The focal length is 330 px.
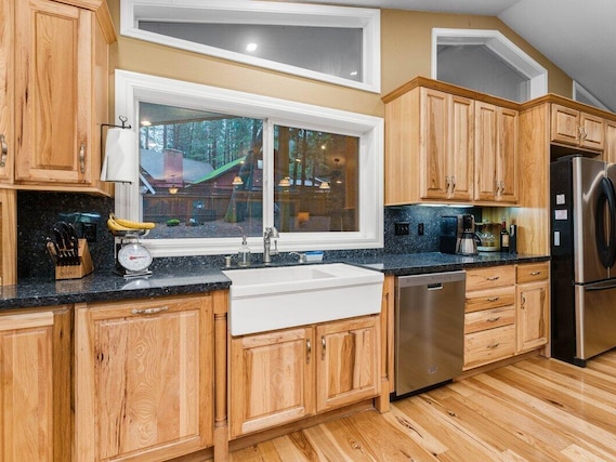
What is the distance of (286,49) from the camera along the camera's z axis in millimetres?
2607

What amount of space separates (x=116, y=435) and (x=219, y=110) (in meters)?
2.01

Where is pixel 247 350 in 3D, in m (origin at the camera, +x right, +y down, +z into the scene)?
(-0.31, 0.61, 1.67)

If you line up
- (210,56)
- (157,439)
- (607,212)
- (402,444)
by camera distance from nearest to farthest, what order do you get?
(157,439), (402,444), (210,56), (607,212)

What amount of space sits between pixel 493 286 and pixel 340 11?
2.54m

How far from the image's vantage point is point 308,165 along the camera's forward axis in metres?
2.76

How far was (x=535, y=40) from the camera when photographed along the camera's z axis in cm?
357

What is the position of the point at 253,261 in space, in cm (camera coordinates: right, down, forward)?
(-39, 22, 236)

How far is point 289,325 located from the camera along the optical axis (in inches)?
69.1

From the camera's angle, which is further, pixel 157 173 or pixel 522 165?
pixel 522 165

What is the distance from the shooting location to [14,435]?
126cm

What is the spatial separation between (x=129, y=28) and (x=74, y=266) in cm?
146

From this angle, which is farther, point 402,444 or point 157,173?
point 157,173

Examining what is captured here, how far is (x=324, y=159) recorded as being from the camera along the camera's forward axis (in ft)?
9.29

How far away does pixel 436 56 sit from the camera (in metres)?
3.13

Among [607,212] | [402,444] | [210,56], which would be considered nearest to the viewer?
[402,444]

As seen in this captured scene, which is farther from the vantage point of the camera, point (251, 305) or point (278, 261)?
point (278, 261)

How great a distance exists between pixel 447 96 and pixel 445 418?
2.36 metres

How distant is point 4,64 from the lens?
1425 millimetres

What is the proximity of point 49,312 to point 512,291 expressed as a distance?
306 centimetres

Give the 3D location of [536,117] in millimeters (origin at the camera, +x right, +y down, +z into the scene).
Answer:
(2079, -1034, 2991)

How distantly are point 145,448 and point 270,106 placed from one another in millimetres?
2151

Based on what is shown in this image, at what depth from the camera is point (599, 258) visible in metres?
2.87
